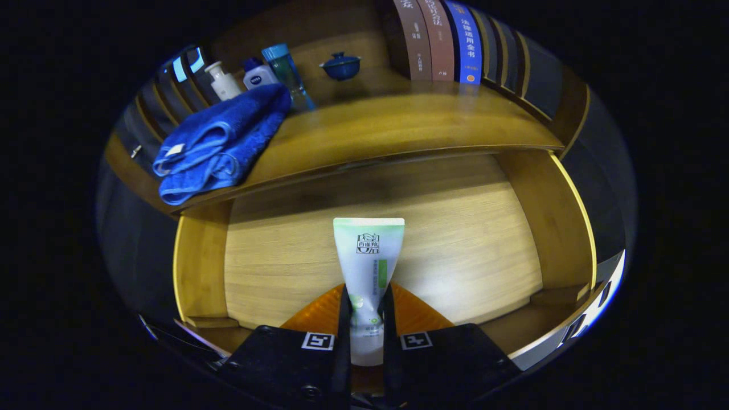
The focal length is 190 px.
What's the depth of the point at pixel <455, 238> in this frame? About 0.204 m.
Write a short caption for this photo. Gripper holding a tube by wooden shelving
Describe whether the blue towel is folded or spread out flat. The blue towel is folded.
Taking pixel <240, 134> as the reference, how far behind it is pixel <327, 269> in depth? About 0.080 m.
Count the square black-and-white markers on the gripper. There are two square black-and-white markers on the gripper.
Determine the distance from pixel <307, 280> to the point at pixel <455, 238>. About 0.191 m.
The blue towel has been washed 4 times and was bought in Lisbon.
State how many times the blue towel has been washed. The blue towel has been washed 4 times.
In the actual world, the wooden countertop at pixel <398, 125> is how far from pixel <220, 156>? About 0.174 m.
